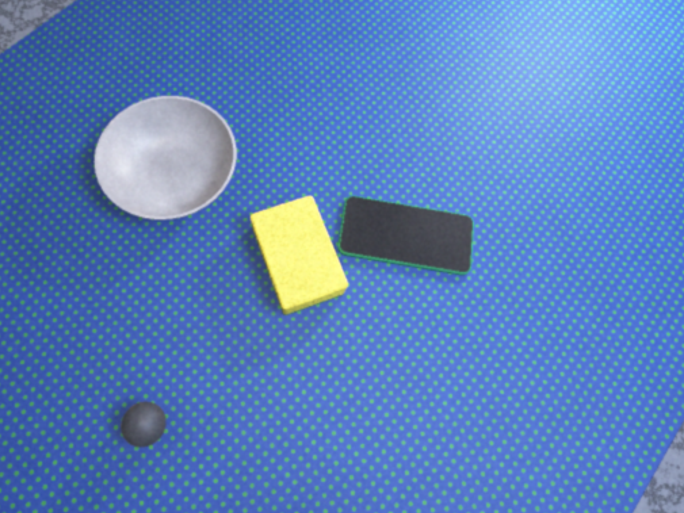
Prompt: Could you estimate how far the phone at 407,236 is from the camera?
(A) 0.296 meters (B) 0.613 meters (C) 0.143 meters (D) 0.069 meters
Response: (B) 0.613 meters

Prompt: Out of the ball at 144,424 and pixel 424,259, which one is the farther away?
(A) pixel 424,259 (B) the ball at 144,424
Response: (A) pixel 424,259

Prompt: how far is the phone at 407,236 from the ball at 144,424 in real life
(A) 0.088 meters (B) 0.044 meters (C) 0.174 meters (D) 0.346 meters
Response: (D) 0.346 meters

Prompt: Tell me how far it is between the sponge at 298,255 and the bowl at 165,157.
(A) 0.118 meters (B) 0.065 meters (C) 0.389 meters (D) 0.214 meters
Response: (D) 0.214 meters

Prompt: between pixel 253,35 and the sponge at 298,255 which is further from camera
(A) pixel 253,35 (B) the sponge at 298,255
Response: (A) pixel 253,35

